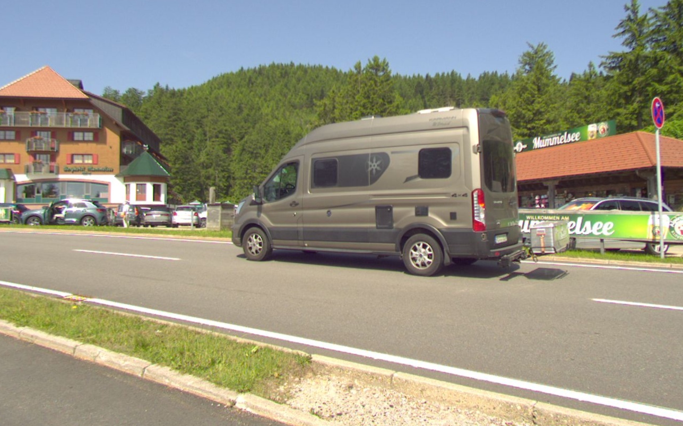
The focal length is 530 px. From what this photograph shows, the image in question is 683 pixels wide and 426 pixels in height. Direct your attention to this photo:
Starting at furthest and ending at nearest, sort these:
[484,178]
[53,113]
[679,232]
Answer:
[53,113] → [679,232] → [484,178]

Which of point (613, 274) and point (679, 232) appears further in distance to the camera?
point (679, 232)

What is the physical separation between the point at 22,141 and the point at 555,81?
68.4 meters

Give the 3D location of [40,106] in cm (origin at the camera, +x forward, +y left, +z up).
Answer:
(6691, 3840, 1321)

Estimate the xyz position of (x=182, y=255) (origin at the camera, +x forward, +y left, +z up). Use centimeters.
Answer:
(1225, 365, -95)

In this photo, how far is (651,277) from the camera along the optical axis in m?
8.42

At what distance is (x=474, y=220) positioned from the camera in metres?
8.05

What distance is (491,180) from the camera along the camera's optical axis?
7.92 meters

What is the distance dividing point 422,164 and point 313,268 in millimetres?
2872

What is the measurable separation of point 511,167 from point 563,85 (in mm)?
67441

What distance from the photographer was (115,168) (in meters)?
68.5

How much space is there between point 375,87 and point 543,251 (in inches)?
2420

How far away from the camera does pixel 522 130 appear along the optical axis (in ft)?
25.3

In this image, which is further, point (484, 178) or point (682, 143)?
point (682, 143)

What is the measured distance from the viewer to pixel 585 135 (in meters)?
37.1

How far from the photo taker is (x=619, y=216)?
10.9m

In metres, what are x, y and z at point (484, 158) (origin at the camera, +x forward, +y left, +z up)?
(8.04, -2.19, 0.81)

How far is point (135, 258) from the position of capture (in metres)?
11.6

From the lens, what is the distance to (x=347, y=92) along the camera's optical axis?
67744 mm

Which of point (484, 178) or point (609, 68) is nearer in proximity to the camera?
point (484, 178)

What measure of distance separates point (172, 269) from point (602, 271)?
7651mm

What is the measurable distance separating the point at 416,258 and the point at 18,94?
7152 centimetres

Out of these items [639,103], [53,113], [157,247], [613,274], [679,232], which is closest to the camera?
[613,274]
